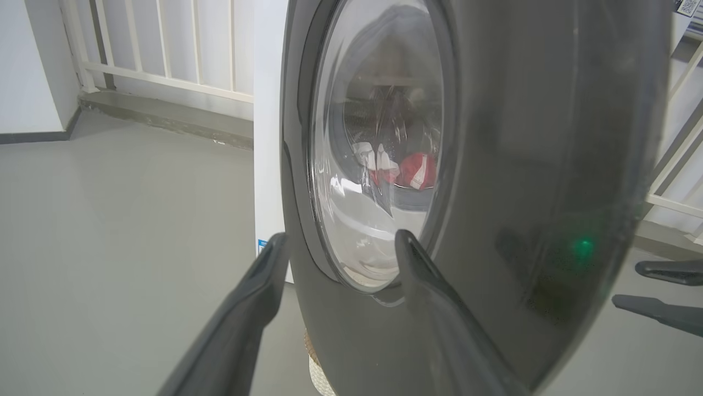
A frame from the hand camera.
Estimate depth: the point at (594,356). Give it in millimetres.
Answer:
601
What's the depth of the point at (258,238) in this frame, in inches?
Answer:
23.5
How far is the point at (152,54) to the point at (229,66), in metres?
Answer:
0.411
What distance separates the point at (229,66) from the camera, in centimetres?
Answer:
118.0
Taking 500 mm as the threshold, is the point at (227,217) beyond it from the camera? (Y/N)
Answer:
Y
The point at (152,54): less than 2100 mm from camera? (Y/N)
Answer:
Y
